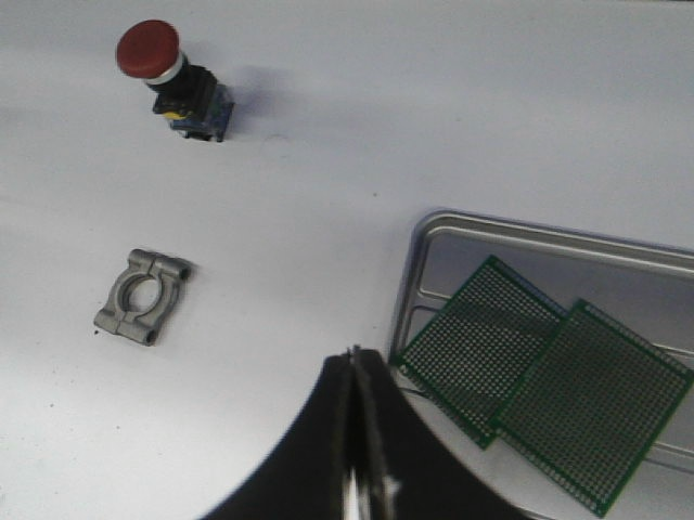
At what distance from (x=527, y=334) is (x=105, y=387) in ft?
0.783

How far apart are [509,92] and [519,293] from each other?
0.417ft

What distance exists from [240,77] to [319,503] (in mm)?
353

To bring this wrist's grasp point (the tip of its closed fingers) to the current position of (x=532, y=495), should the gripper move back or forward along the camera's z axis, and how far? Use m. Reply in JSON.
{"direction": "forward", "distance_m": 0.130}

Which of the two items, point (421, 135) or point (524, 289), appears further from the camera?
point (421, 135)

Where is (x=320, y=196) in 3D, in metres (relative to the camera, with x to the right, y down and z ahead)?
(-0.014, -0.031, 0.329)

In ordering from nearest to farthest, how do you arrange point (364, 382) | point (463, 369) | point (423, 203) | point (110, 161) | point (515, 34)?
point (364, 382) < point (463, 369) < point (423, 203) < point (515, 34) < point (110, 161)

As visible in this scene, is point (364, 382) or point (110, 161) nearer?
point (364, 382)

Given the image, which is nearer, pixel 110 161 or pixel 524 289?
pixel 524 289

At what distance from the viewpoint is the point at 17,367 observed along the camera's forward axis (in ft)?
1.086

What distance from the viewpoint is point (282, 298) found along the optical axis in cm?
31.0

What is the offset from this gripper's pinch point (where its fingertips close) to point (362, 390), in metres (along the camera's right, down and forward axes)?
(0.000, -0.007, -0.022)

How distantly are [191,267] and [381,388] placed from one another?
25.7 centimetres

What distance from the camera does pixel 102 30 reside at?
424mm

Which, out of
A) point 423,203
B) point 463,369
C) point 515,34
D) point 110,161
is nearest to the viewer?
point 463,369

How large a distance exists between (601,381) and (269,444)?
16.9cm

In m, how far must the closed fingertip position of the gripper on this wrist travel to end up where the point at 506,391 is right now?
0.171

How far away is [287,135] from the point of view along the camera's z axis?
35.0 cm

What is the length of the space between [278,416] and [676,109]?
0.276 metres

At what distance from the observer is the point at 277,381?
0.962 ft

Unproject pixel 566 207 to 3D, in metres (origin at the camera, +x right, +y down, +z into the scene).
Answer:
(0.122, -0.022, 0.293)

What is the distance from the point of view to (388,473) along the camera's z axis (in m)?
0.071

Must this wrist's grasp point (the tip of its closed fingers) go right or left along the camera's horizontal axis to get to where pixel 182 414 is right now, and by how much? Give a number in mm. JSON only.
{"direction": "left", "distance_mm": 92}

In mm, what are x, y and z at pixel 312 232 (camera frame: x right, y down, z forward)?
(-19, -9, 322)

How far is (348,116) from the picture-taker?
345 millimetres

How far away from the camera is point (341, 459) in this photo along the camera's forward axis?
0.075 m

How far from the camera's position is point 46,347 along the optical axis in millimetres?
332
